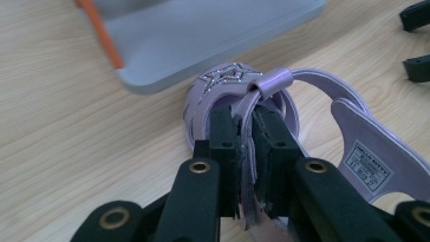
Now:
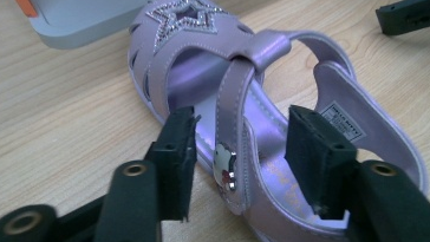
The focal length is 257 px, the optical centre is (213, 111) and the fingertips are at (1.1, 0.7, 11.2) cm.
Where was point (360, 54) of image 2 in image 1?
[392, 99]
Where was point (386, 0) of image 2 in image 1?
[409, 50]
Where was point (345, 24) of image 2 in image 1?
[376, 72]
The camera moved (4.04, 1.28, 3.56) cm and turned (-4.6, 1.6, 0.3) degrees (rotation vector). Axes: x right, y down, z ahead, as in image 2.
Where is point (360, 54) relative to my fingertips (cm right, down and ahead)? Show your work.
Same point in image 1: (392, 99)
Lens distortion: small
Without the rotation = (392, 99) rotated by (4.6, -1.6, -0.3) degrees = (383, 78)
Parallax in y = 78 − 54 = 24 px
Pixels from centre = 78 − 111 = -33 px
Depth = (focal length × move down − pixels from centre × move ahead) ÷ parallax = (257 × 1.28 − (-33) × 3.56) ÷ 24 = (328.96 − (-117.48)) ÷ 24 = 446.44 ÷ 24 = 18.6 cm
Right of the camera ≈ 10.8 cm
Down from the camera ≈ -4.2 cm
From the fingertips = (right, down, depth) − fingertips = (10.8, -4.2, 18.6) − (1.1, 0.7, 11.2) = (9.7, -4.9, 7.4) cm
If I closed now, would that point be between the fingertips? no
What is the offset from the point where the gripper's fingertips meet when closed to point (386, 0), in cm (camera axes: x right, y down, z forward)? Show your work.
Same point in image 1: (409, 50)
Lens distortion: small
Without the rotation = (409, 50) rotated by (4.6, -1.6, -0.3) degrees = (402, 28)
Parallax in y = 28 − 0 = 28 px
Pixels from centre = 28 − 111 = -83 px
Depth = (focal length × move down − pixels from centre × move ahead) ÷ parallax = (257 × 1.28 − (-83) × 3.56) ÷ 28 = (328.96 − (-295.48)) ÷ 28 = 624.44 ÷ 28 = 22.3 cm
Right of the camera ≈ 15.2 cm
Down from the camera ≈ -9.8 cm
From the fingertips = (right, down, depth) − fingertips = (15.2, -9.8, 22.3) − (1.1, 0.7, 11.2) = (14.1, -10.5, 11.1) cm
If I closed now, would that point be between the fingertips? no
